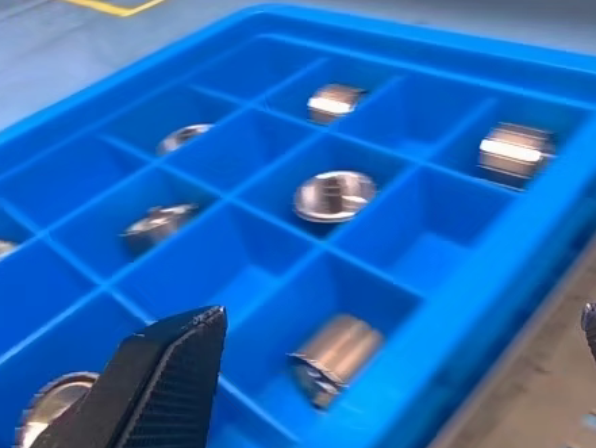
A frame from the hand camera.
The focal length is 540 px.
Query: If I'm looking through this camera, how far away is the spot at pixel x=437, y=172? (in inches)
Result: ~8.1 in
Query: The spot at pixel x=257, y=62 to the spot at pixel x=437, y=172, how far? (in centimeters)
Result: ~15.0 cm
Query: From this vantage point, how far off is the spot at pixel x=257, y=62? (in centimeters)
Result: ~31.3 cm
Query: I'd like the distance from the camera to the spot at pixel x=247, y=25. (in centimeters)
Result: ~30.4 cm
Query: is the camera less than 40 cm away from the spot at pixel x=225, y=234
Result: yep
